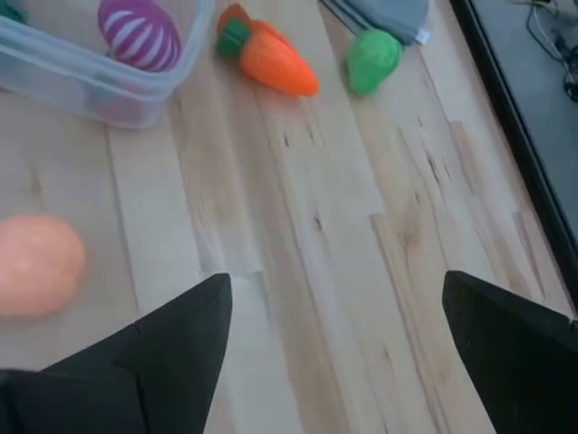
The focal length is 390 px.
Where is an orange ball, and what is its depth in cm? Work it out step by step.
Position in the image: (25, 265)
Endpoints: (25, 215), (25, 317)
Size in pixels = 317 - 215 = 102 px
Physical size ≈ 5.2 cm
Distance = focal length · physical size / size in pixels = 390 · 5.2 / 102 = 19.9 cm
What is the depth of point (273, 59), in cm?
31.7
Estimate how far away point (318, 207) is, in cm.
32.8
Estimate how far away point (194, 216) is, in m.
0.279
